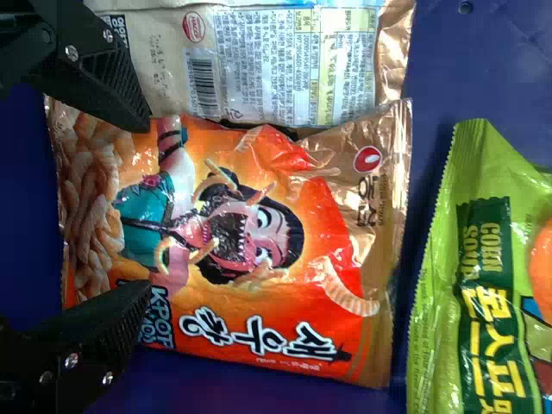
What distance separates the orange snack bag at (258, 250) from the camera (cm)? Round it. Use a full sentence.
The camera's distance to the orange snack bag at (258, 250) comes out to 18 centimetres.
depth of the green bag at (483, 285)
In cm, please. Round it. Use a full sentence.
From the lens, the green bag at (483, 285) is about 17 centimetres away.
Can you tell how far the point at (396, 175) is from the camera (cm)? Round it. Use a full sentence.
The camera's distance to the point at (396, 175) comes out to 17 centimetres.
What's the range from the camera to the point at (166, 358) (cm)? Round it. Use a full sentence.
The distance from the camera to the point at (166, 358) is 22 centimetres.
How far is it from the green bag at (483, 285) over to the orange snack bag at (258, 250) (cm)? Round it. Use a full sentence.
distance from the green bag at (483, 285) to the orange snack bag at (258, 250) is roughly 12 centimetres
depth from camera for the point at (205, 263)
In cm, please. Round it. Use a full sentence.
Looking through the camera, the point at (205, 263) is about 18 centimetres away.
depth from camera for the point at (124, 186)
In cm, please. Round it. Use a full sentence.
The point at (124, 186) appears at a camera distance of 18 centimetres.
